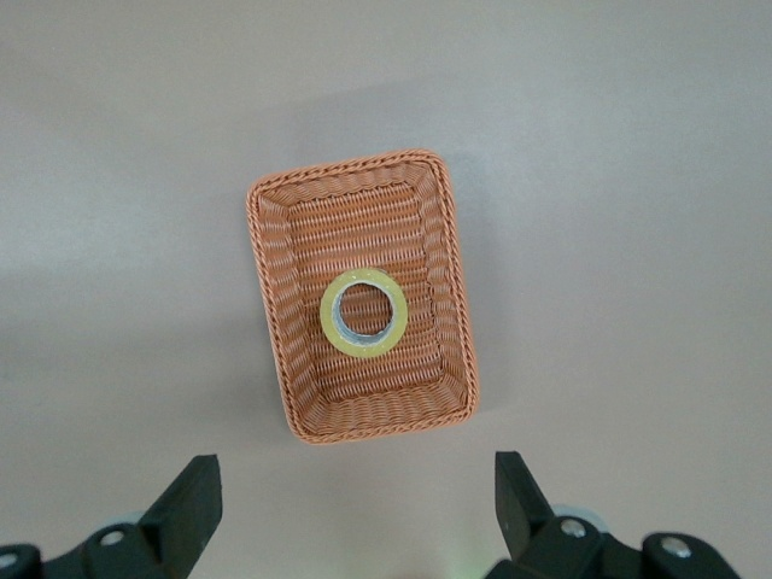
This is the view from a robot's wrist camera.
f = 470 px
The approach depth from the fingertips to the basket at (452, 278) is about 40.6 cm.
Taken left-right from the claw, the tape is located 6.1 cm to the left.
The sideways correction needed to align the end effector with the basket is 9.2 cm to the right.
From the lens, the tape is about 58.1 cm away.
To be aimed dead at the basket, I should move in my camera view up.
